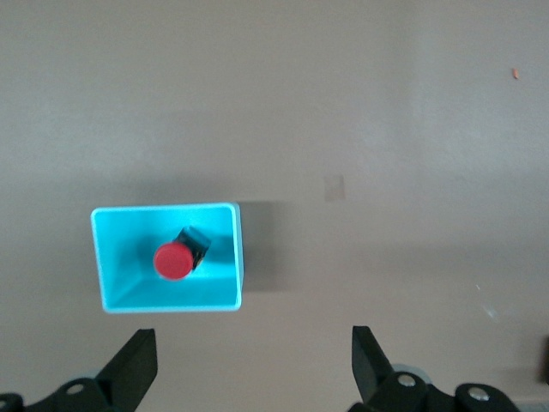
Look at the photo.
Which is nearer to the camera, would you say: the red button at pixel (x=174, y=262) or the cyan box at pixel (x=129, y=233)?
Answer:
The red button.
